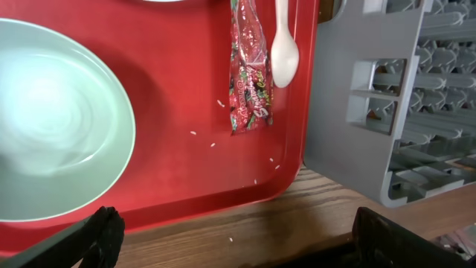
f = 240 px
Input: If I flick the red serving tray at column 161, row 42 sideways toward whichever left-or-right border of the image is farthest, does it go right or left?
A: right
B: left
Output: A
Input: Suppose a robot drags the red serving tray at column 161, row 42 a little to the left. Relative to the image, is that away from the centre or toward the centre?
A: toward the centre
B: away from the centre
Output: B
